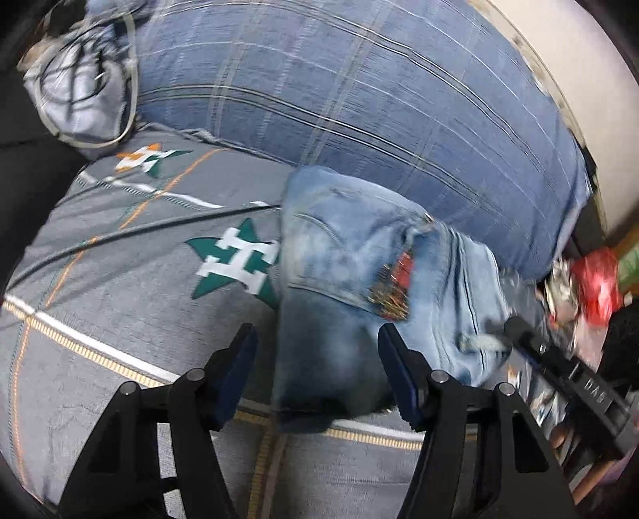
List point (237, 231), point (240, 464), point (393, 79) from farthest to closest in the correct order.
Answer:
point (393, 79), point (237, 231), point (240, 464)

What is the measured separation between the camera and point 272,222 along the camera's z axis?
238 millimetres

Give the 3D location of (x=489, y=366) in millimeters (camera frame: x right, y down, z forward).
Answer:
(129, 77, 138)

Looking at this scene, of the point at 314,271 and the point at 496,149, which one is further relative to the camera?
the point at 496,149

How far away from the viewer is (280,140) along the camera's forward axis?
0.971 ft

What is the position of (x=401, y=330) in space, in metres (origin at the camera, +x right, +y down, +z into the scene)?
(0.053, 0.042, 0.143)

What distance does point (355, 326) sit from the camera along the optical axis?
0.444 feet

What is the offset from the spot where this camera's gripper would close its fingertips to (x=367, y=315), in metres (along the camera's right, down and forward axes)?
(0.030, -0.004, 0.009)

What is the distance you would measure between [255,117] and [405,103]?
0.201 metres

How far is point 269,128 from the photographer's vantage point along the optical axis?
0.929 feet

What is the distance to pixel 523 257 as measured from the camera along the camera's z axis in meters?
0.446

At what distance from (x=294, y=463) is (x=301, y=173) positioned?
240 millimetres

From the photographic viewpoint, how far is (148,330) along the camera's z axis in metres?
0.140

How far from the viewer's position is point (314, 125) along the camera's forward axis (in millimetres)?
283

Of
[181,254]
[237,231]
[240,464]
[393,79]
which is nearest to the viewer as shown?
[240,464]

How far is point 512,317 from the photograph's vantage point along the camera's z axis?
13.2cm

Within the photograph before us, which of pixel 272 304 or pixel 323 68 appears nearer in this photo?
pixel 272 304

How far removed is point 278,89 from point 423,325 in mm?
301

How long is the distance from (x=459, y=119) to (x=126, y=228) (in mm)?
438

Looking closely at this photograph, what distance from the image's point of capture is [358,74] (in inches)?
9.51

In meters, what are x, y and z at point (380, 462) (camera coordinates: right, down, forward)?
(0.053, 0.166, 0.149)

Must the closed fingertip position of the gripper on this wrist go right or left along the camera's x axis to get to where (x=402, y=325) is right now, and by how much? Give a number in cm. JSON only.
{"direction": "right", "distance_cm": 5.4}

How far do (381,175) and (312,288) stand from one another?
25.7 cm

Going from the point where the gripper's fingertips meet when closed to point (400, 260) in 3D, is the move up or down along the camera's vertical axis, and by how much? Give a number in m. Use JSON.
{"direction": "up", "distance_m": 0.037}

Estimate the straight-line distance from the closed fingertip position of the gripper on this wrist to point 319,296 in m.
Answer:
0.019

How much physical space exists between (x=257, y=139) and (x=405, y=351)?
308mm

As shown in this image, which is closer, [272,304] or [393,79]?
[272,304]
